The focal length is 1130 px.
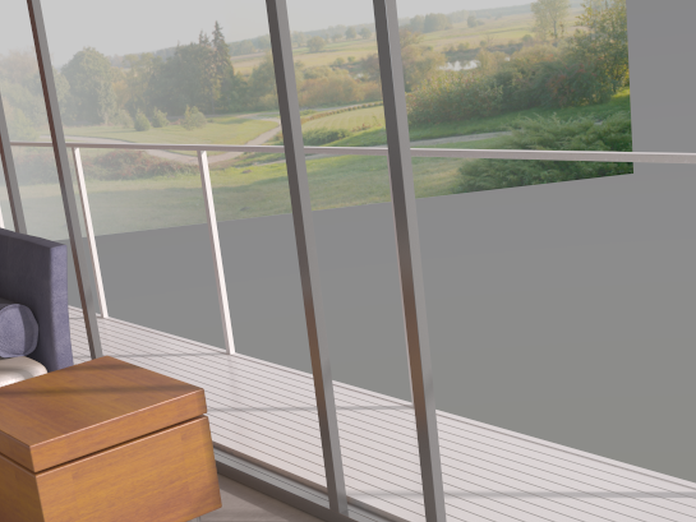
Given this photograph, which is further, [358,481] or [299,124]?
[358,481]

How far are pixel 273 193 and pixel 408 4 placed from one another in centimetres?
473

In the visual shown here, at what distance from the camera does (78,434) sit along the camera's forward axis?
10.1 ft

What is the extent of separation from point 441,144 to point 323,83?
2.76 metres

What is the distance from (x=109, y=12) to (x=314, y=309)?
21.3 meters

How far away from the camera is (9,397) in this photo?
345cm

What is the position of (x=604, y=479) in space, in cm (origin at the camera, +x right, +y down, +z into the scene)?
(81, 69, 357)

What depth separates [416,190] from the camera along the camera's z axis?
24.2 metres

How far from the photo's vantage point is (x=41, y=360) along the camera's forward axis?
3.99 meters

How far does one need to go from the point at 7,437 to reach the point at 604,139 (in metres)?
22.0

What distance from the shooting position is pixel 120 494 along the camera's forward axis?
318cm

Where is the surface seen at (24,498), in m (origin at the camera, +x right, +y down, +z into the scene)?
(-0.91, 0.67, 3.12)

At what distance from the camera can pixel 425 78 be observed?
23.7 metres

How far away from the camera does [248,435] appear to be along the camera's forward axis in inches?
169

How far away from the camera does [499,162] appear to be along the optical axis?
24066mm

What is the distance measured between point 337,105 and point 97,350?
19324mm

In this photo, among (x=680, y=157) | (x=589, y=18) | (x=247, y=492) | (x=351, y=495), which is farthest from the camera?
(x=589, y=18)

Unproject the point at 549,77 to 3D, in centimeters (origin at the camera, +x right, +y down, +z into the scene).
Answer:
(411, -374, 2369)

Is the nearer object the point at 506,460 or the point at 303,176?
the point at 303,176

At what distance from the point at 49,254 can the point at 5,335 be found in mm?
323

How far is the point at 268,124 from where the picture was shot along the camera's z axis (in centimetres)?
2393

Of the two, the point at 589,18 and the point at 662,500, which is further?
the point at 589,18

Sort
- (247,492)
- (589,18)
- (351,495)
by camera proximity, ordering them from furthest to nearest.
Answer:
(589,18)
(247,492)
(351,495)
